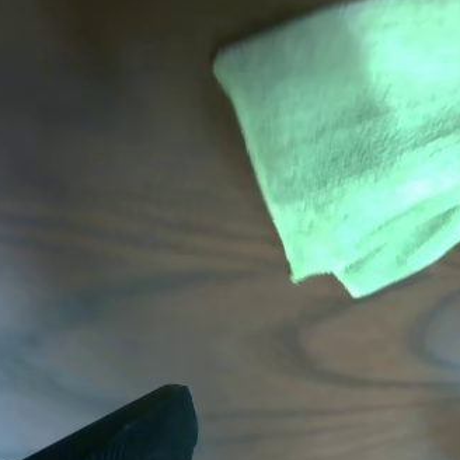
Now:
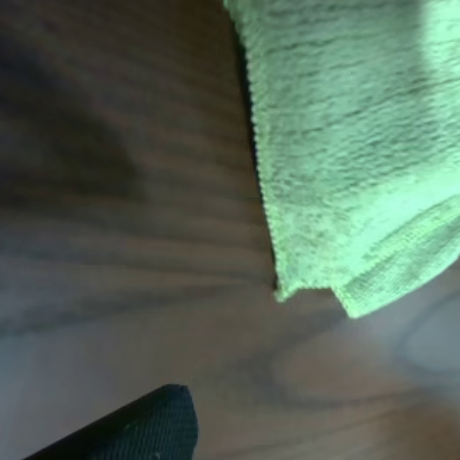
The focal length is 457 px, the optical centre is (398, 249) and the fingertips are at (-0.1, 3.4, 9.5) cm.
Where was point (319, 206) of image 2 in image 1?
[302, 202]
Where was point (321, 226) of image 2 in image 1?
[308, 218]
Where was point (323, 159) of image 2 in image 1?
[297, 169]
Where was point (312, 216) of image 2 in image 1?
[300, 211]
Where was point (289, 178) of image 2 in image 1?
[278, 185]
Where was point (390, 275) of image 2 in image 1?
[381, 263]
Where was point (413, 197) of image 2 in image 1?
[382, 198]
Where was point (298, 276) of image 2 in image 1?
[304, 263]
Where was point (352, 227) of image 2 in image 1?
[332, 218]
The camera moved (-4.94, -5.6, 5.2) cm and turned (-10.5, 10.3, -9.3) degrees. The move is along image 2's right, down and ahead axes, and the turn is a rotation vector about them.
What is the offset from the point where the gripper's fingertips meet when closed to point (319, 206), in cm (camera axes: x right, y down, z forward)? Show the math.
Match in image 1: (302, 202)
Lens distortion: small
Corrected for the turn = (302, 202) rotated by (10.5, -10.3, 9.3) degrees = (223, 86)
Disparity in y = 86 - 206 = -120 px
Pixels from centre = 86 - 249 = -163 px
Depth = (focal length × move down - pixels from centre × move ahead) / disparity = (457 × (-5.6) - (-163) × 5.2) / (-120) = (-2559.2 - (-847.6)) / (-120) = -1711.6 / (-120) = 14.3 cm
Right of the camera = (x - centre x) × depth / focal length = (319 - 398) × 14.3 / 457 = -2.5 cm
Down from the camera = (y - centre y) × depth / focal length = (206 - 249) × 14.3 / 457 = -1.3 cm
From the fingertips = (right, down, depth) - fingertips = (-2.5, -1.3, 14.3) - (-0.1, 3.4, 9.5) = (-2.4, -4.7, 4.8) cm
Would closing now pinch that exact spot? no
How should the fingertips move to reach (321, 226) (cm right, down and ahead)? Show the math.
Match in image 1: (308, 218)
Lens distortion: small
Corrected for the turn = (308, 218) rotated by (10.5, -10.3, 9.3) degrees = (228, 105)
Disparity in y = 105 - 226 = -121 px
Pixels from centre = 105 - 249 = -144 px
Depth = (focal length × move down - pixels from centre × move ahead) / disparity = (457 × (-5.6) - (-144) × 5.2) / (-121) = (-2559.2 - (-748.8)) / (-121) = -1810.4 / (-121) = 15.0 cm
Right of the camera = (x - centre x) × depth / focal length = (321 - 398) × 15.0 / 457 = -2.5 cm
Down from the camera = (y - centre y) × depth / focal length = (226 - 249) × 15.0 / 457 = -0.8 cm
From the fingertips = (right, down, depth) - fingertips = (-2.5, -0.8, 15.0) - (-0.1, 3.4, 9.5) = (-2.4, -4.2, 5.5) cm
Would closing now pinch that exact spot? no
